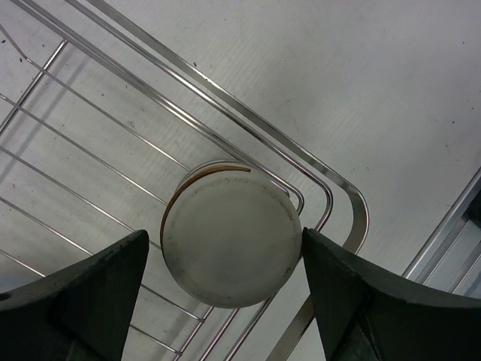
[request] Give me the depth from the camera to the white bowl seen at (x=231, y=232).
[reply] Its depth is about 131 mm.
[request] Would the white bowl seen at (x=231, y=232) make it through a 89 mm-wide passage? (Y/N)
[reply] Y.
